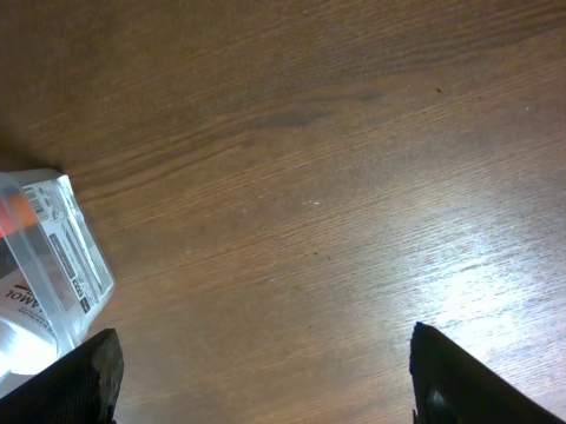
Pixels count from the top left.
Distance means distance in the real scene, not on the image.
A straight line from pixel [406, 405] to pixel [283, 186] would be 8.8 inches long.
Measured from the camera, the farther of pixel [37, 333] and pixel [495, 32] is pixel [495, 32].
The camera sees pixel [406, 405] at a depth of 13.5 inches.
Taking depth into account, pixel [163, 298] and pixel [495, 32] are 12.5 inches apart.
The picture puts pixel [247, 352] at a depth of 12.7 inches.
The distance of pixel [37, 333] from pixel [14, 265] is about 4.7 inches.
